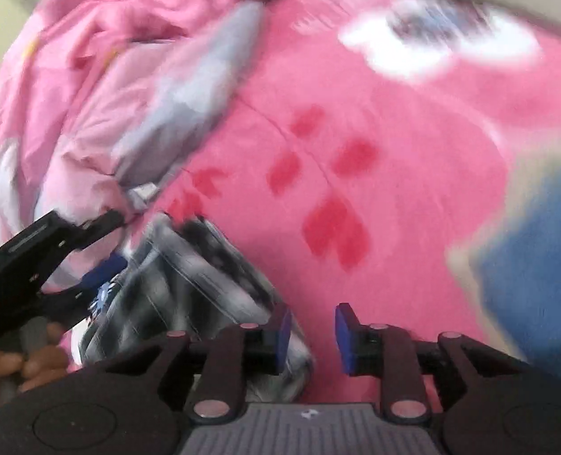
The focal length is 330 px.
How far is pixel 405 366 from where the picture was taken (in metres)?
0.07

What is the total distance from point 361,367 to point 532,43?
1.123 ft

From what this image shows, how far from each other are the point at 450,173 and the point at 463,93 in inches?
3.52

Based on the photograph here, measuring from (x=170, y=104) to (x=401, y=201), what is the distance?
1.174 feet

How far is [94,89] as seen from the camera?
508mm

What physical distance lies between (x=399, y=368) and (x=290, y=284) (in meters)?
0.20

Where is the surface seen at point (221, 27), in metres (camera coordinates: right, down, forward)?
(-0.113, -0.363, 0.523)

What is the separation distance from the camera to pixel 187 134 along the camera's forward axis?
44.9 cm

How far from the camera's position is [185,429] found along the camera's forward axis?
2.07 inches

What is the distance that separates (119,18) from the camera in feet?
1.75

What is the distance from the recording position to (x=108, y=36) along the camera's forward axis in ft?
1.71

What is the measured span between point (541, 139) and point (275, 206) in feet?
0.79

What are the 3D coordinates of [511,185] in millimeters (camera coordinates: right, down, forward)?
(156, -30, 188)

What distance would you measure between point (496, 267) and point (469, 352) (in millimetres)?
121

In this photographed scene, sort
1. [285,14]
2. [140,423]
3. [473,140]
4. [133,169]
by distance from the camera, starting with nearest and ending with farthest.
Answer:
[140,423] → [473,140] → [133,169] → [285,14]

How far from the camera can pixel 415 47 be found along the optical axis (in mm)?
309

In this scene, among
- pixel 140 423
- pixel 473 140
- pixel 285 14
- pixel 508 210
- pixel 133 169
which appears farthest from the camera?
pixel 285 14

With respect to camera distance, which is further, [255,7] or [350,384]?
[255,7]

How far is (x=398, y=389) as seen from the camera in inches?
2.36

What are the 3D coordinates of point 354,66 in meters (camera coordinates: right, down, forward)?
(0.082, -0.187, 0.350)

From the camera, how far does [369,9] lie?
409 mm

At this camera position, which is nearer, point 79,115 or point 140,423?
point 140,423

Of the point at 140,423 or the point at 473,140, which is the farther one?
the point at 473,140
